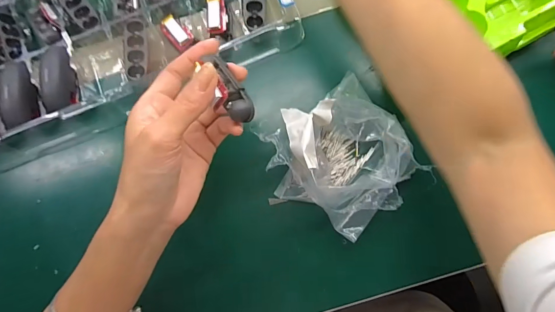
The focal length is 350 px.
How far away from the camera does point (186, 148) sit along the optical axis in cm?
28.5

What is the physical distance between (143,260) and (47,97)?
0.200m

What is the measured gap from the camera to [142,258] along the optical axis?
269 mm

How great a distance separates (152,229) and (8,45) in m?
0.277

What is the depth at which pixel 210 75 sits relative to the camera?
0.802 ft

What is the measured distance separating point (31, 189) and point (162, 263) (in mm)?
167

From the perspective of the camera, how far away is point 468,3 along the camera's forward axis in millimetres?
332

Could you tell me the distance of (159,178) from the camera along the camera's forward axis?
9.45 inches

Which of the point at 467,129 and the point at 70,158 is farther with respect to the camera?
the point at 70,158

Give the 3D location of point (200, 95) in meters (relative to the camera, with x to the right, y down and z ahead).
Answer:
(-0.054, -0.042, 0.244)

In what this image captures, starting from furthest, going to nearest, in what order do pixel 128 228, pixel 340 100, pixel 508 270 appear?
1. pixel 340 100
2. pixel 128 228
3. pixel 508 270

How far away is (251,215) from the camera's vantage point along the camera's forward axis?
0.356 meters

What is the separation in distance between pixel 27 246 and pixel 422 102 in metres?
0.404

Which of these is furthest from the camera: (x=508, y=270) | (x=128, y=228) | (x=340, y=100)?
(x=340, y=100)

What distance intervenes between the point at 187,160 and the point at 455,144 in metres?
0.206

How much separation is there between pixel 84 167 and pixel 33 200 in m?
0.061

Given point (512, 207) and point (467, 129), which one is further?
point (467, 129)

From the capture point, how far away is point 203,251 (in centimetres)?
34.7

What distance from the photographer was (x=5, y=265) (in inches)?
14.36

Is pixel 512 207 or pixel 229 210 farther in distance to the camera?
pixel 229 210

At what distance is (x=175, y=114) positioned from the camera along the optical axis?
23.8cm

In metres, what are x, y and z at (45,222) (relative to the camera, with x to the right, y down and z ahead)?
(-0.243, 0.070, 0.366)

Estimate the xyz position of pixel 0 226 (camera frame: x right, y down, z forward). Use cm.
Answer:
(-29.0, 7.3, 36.7)
